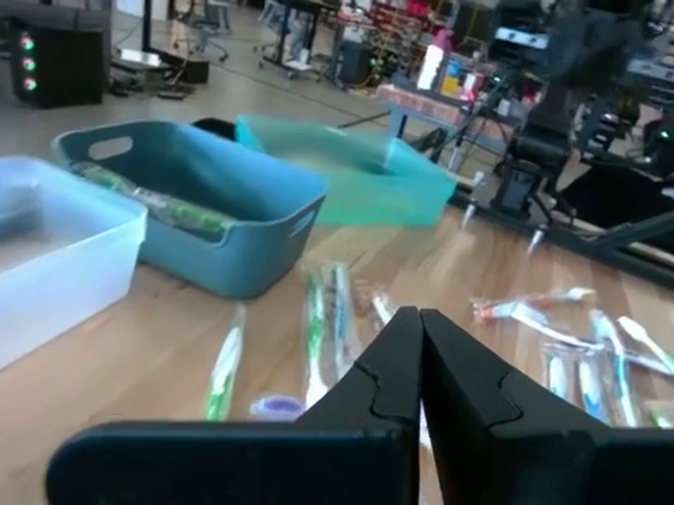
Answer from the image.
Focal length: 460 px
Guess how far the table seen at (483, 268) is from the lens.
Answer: Roughly 54.1 cm.
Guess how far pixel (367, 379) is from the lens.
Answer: Roughly 6.9 cm.
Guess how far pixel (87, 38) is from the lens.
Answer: Roughly 324.7 cm.
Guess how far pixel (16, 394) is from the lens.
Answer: Roughly 26.5 cm.
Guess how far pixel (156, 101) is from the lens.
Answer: Roughly 377.8 cm.
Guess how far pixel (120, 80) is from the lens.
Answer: Roughly 381.0 cm.
